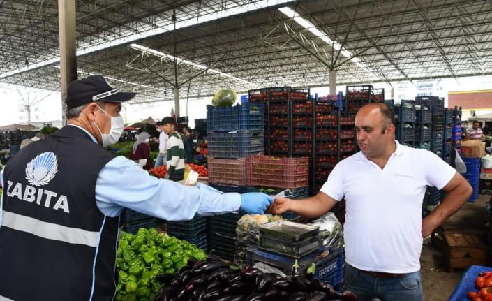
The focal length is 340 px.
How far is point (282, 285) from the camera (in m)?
1.879
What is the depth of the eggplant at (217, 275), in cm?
202.0
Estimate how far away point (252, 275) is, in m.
1.986
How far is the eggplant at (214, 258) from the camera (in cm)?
240.6
